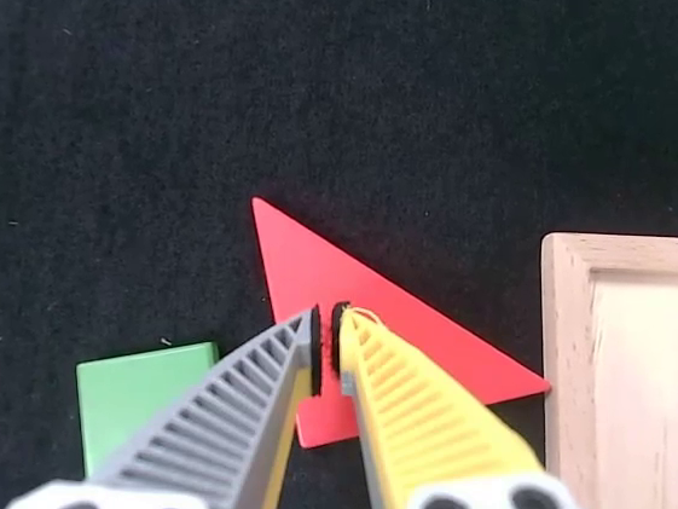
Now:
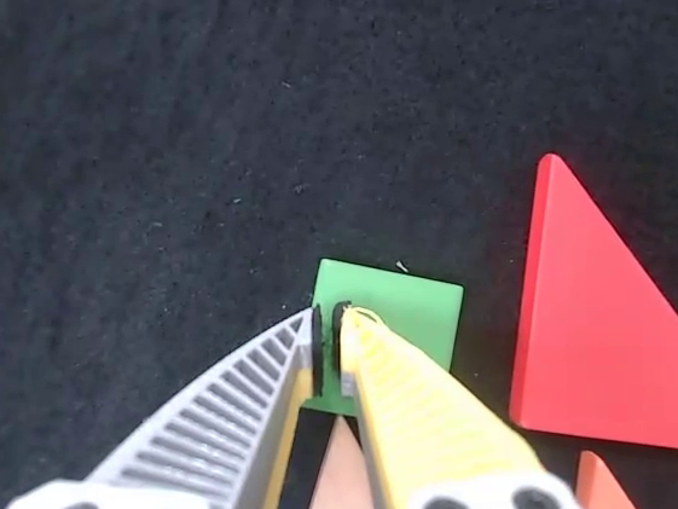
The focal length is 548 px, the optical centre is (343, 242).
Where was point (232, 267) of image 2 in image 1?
[11, 399]
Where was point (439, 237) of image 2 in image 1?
[190, 303]
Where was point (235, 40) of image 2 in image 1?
out of view
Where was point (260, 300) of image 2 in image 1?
[44, 419]
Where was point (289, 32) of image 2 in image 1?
[2, 176]
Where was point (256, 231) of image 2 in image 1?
[23, 359]
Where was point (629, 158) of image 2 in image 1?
[335, 174]
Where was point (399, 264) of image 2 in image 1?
[163, 340]
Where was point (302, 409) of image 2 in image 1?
hidden
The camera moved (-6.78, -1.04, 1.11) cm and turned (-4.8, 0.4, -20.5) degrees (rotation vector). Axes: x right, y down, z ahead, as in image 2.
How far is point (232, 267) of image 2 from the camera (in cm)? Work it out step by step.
In image 1: (11, 399)
Lens distortion: small
With the camera's turn undone = (11, 399) rotated by (4.8, -0.4, 20.5) degrees = (-16, 227)
Parallax in x = -16 - 232 = -248 px
Pixels from centre = -16 - 343 = -359 px
Depth = (focal length × move right - pixels from centre × move ahead) / parallax = (548 × (-6.78) - (-359) × 1.11) / (-248) = (-3715.44 - (-398.49)) / (-248) = -3316.95 / (-248) = 13.4 cm
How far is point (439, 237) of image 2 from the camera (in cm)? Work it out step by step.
In image 1: (190, 303)
Lens distortion: small
With the camera's turn undone = (190, 303) rotated by (4.8, -0.4, 20.5) degrees = (183, 200)
Parallax in x = 183 - 439 = -256 px
Pixels from centre = 183 - 343 = -160 px
Depth = (focal length × move right - pixels from centre × move ahead) / parallax = (548 × (-6.78) - (-160) × 1.11) / (-256) = (-3715.44 - (-177.6)) / (-256) = -3537.84 / (-256) = 13.8 cm
